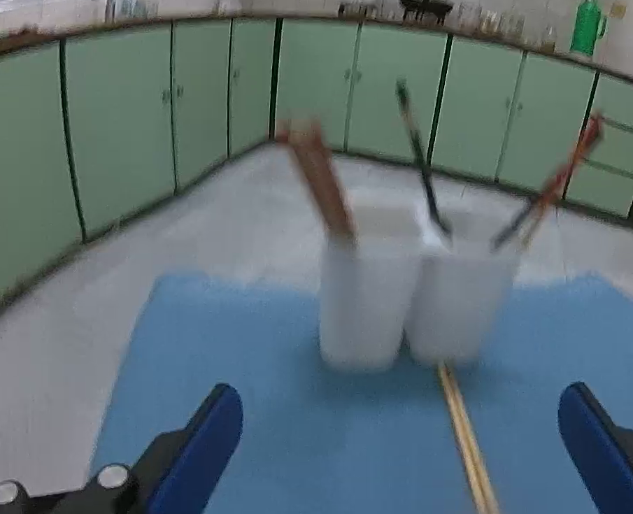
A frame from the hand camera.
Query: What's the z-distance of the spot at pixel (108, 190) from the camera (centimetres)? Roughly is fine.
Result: About 146 centimetres.
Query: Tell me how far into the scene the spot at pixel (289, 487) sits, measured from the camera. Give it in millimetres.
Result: About 248 millimetres.
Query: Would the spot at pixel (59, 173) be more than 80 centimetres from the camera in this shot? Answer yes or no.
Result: Yes.
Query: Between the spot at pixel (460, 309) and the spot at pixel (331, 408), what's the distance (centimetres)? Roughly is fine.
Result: About 12 centimetres.
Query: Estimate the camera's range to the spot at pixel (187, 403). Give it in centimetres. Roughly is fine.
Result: About 30 centimetres.
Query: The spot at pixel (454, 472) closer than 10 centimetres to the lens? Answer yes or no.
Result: No.
